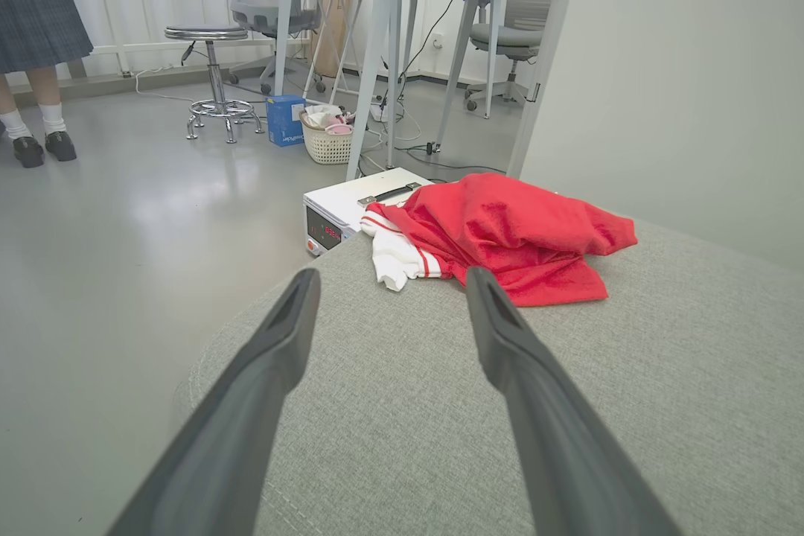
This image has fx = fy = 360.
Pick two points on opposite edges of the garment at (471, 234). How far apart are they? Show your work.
Real span ≈ 24.9 cm
Edges: (361, 220), (610, 253)
Apparent span = √((610 - 361)² + (253 - 220)²) = 251 px
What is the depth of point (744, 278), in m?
0.336
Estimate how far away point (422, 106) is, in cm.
238.0
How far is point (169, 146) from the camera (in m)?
1.700
